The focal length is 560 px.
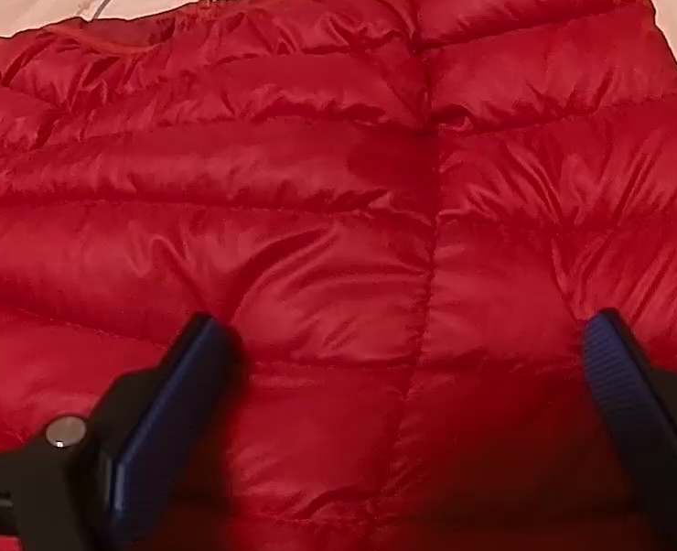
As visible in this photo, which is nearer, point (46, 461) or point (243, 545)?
point (46, 461)

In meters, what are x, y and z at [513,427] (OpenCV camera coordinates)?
(0.033, 0.031, 0.105)

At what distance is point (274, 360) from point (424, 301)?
1.37 inches

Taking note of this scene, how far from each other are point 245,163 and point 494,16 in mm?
91

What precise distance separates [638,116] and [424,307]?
7.9 cm

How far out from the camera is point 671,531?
68 mm

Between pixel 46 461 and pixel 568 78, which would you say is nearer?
pixel 46 461

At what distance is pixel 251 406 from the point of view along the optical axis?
0.12 meters

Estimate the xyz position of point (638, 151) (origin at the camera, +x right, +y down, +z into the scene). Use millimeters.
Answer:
(76, -30, 126)

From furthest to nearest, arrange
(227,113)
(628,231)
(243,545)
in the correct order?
1. (227,113)
2. (628,231)
3. (243,545)

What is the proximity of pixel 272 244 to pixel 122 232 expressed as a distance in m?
0.04

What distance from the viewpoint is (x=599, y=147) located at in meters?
0.13

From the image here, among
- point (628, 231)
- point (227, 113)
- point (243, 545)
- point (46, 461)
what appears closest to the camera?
point (46, 461)

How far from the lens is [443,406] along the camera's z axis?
11.0cm

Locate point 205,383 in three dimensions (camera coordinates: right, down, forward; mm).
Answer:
(-27, 22, 109)

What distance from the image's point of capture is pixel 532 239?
125mm

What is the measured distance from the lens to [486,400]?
10.9 centimetres

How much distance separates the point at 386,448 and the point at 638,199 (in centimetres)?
8.4

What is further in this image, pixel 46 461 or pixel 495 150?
pixel 495 150

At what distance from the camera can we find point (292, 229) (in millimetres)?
127

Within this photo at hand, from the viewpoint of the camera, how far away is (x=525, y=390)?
10.9 centimetres

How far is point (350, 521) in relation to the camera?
0.329ft
